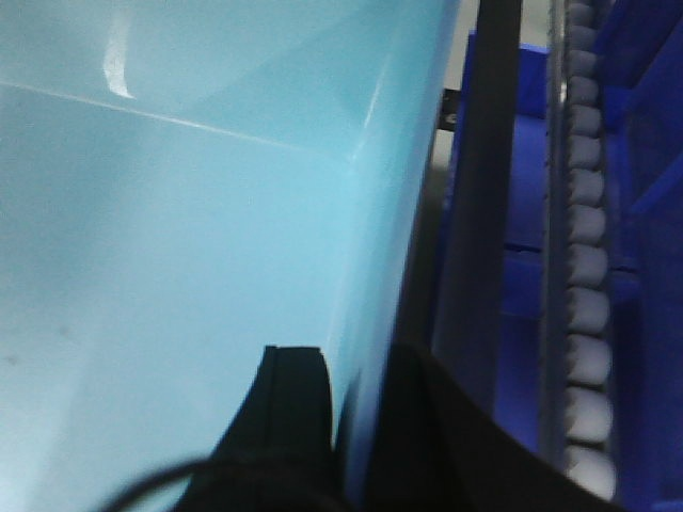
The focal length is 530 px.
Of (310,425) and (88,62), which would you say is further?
(88,62)

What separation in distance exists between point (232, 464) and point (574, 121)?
1.519ft

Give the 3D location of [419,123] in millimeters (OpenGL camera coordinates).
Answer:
(21, 31, -141)

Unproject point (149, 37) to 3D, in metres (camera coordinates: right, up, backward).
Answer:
(-0.074, 0.078, -0.207)

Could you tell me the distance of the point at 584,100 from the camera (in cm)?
47.1

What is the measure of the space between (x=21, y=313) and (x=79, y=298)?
2.2 cm

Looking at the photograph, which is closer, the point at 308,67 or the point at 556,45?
the point at 308,67

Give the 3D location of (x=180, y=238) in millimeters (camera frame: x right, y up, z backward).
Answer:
(-63, 0, -207)

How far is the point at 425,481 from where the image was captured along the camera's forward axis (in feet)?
0.247

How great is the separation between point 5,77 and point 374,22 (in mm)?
155

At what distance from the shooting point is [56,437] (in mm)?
206

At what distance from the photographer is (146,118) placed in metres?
0.221

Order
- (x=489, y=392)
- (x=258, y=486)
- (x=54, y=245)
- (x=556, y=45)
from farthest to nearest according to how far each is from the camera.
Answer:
(x=556, y=45)
(x=489, y=392)
(x=54, y=245)
(x=258, y=486)

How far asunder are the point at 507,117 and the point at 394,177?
222 millimetres

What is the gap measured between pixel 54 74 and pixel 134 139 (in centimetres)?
4.3

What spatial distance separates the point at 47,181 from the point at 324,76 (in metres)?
0.117

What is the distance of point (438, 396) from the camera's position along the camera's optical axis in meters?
0.088

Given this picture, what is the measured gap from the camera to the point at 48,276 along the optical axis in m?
0.203

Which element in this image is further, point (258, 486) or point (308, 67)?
point (308, 67)

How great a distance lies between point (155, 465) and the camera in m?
0.212

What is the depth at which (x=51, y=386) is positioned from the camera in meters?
0.207

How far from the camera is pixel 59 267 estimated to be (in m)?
0.203

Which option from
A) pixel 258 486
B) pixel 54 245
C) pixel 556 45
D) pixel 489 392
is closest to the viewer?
pixel 258 486
